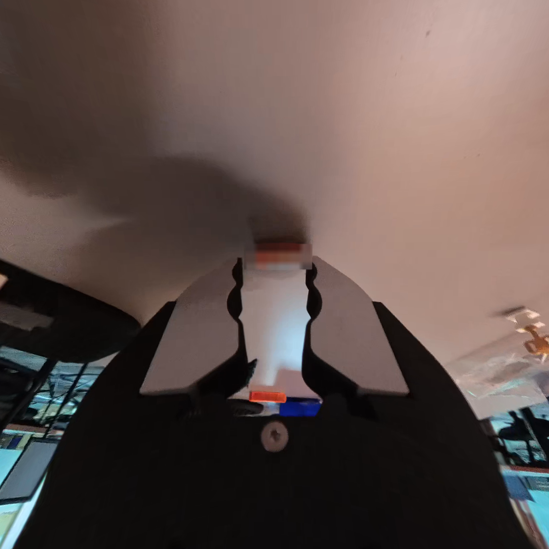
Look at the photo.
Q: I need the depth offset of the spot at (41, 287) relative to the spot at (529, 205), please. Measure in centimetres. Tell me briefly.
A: 7.1 cm behind.
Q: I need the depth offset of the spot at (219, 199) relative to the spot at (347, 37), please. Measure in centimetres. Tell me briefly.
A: 4.9 cm behind.
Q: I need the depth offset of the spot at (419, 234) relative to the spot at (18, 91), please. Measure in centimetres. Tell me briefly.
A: 4.4 cm behind.
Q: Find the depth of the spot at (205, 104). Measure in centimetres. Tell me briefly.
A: Maybe 9.1 cm.
